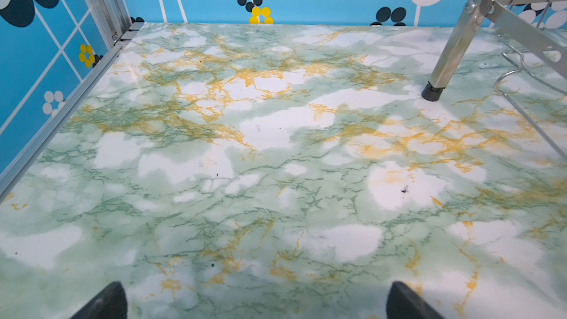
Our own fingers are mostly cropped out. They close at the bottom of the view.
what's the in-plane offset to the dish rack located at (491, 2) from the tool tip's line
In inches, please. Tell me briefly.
7.1 in right and 3.4 in up should do it.
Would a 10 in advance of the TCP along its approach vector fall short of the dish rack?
No.
